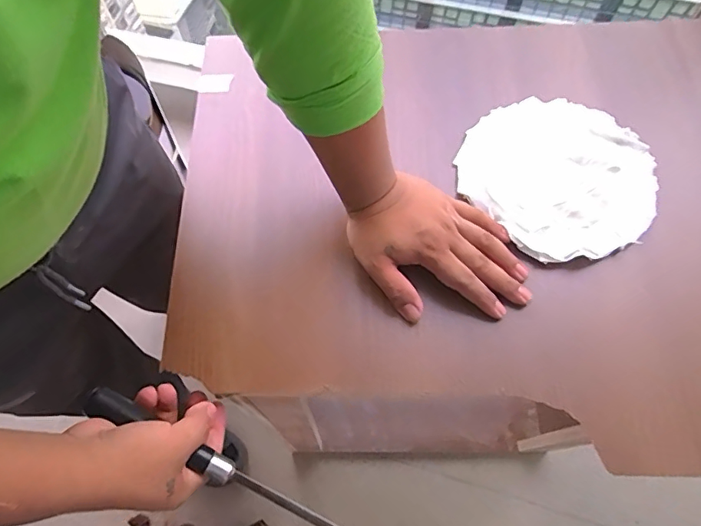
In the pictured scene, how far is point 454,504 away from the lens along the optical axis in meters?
0.999

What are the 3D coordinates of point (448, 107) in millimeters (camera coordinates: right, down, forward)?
(102, -165, 538)

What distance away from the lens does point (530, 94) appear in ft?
1.785

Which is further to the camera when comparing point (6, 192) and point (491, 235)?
point (491, 235)

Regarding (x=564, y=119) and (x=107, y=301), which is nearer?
(x=564, y=119)

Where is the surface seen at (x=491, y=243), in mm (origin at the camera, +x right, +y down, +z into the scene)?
(125, -17, 455)

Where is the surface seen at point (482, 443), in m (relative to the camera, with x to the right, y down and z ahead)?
(0.268, 0.369, 1.041)

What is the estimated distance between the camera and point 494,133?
0.525 m

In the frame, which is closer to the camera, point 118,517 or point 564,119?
point 564,119

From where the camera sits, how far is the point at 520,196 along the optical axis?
1.587ft

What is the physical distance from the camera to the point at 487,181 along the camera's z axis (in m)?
0.498

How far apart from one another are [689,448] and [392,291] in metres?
0.254

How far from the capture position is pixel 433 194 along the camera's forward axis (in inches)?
18.35

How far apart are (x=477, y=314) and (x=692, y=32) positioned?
0.414 m

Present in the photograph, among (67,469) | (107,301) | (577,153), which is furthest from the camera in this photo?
(107,301)

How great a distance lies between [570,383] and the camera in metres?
0.428

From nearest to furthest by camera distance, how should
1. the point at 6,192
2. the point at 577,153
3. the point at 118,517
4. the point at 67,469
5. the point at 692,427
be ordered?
the point at 6,192 < the point at 67,469 < the point at 692,427 < the point at 577,153 < the point at 118,517

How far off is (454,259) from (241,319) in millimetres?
194

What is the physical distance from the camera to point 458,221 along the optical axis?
0.457m

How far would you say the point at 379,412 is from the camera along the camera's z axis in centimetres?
103.3

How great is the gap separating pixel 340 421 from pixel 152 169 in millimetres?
692

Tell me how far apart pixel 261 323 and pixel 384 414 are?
0.661m
